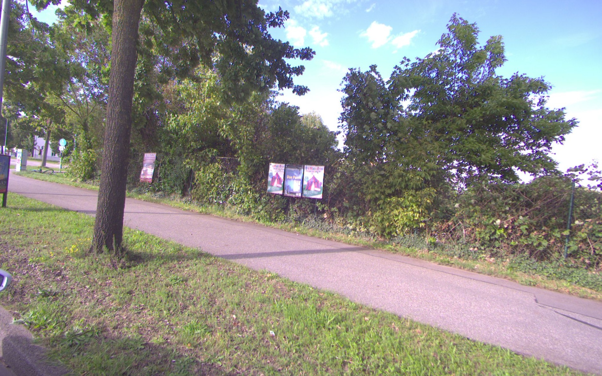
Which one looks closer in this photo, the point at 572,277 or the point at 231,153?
the point at 572,277

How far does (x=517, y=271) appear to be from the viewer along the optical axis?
19.5 ft

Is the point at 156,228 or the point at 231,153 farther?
the point at 231,153

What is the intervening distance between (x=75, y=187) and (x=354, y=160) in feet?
43.1

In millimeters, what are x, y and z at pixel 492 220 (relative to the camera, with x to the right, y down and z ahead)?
(3964, 478, 6440)

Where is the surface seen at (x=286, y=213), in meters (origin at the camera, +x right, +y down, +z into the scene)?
(-0.48, 0.49, 9.06)

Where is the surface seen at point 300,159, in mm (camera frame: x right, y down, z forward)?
(-46, -1061, 9256)

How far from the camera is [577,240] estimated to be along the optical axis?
5.71m

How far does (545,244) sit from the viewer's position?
19.0ft

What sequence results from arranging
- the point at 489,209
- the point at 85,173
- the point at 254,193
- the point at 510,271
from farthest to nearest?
the point at 85,173 → the point at 254,193 → the point at 489,209 → the point at 510,271

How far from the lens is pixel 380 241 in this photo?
7.42 m

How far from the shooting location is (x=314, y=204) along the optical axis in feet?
31.0

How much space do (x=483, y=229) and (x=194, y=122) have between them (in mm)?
8380

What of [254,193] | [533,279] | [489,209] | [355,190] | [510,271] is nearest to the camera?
[533,279]

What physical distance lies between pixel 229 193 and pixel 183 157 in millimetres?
2812

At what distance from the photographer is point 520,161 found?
7.56 meters

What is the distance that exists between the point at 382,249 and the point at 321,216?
6.72ft

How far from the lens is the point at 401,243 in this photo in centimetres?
714

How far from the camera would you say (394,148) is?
742cm

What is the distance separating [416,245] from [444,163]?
7.98ft

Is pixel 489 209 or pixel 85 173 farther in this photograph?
pixel 85 173

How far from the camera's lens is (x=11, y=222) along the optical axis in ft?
19.3

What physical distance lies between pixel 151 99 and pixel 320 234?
200 inches
